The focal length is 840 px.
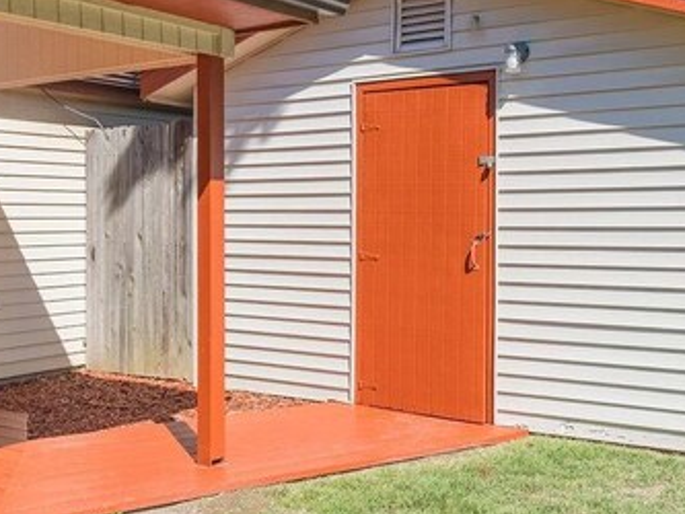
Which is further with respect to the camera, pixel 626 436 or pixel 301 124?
pixel 301 124

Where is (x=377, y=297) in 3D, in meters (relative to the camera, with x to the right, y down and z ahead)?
(0.24, 0.26, 5.51)

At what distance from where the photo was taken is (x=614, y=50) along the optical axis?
4.53m

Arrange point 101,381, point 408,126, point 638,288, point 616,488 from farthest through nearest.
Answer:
point 101,381, point 408,126, point 638,288, point 616,488

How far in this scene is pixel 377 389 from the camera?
555 cm

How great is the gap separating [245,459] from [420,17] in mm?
2898

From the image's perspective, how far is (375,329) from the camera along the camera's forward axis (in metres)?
5.54

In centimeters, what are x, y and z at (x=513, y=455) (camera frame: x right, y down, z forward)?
(91, 105, 439)

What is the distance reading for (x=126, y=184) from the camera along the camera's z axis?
22.6 ft

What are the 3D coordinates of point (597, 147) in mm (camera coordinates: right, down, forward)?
(1452, -627, 4618)

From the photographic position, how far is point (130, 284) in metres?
6.89

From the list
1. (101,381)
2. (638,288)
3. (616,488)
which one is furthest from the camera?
(101,381)

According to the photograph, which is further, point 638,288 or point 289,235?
point 289,235

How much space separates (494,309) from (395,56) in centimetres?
175

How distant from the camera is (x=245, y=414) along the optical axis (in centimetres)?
546

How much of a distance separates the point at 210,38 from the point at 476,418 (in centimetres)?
269

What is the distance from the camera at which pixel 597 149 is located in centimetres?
462

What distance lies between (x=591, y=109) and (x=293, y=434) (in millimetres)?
2527

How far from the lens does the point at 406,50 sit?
17.5 feet

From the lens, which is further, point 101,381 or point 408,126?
point 101,381

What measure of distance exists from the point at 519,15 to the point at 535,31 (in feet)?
0.49

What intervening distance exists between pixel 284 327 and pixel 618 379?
2436 millimetres

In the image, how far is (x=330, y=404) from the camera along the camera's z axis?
5.70m
